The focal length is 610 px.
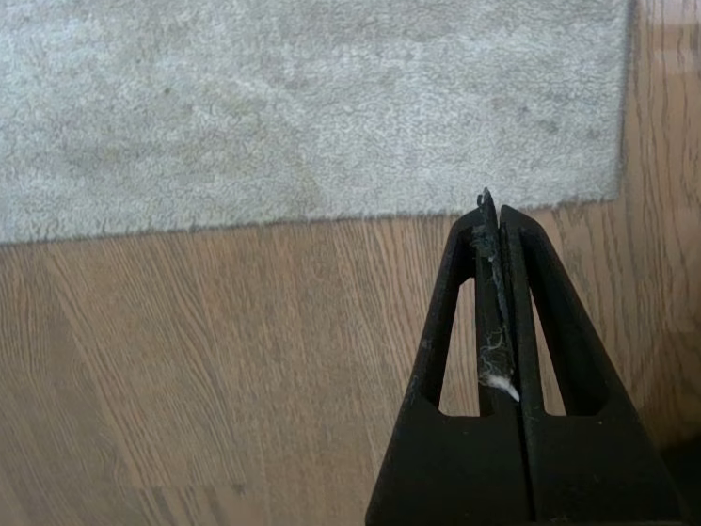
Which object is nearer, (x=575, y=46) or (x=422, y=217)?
(x=575, y=46)

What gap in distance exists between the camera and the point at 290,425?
60.6cm

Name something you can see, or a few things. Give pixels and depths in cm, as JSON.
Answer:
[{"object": "rug", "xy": [216, 64], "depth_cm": 46.5}]

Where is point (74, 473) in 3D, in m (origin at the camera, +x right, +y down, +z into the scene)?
(-0.279, 0.217, 0.677)

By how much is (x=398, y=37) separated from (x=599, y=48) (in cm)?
14.3

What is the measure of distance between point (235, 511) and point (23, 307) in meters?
0.287

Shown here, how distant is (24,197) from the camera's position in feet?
1.773

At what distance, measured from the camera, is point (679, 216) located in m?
0.460

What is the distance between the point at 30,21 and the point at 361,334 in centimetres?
34.6

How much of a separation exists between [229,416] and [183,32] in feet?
1.144

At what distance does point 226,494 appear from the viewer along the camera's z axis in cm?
65.6

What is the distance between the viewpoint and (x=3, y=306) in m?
0.601

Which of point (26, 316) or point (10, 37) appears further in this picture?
point (26, 316)

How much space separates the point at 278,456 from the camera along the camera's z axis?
2.051ft

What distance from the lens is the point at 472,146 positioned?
449mm

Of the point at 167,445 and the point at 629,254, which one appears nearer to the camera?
the point at 629,254

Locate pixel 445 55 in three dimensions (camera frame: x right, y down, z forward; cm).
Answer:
(6.8, -14.9, 43.1)

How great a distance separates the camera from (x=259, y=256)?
21.03 inches
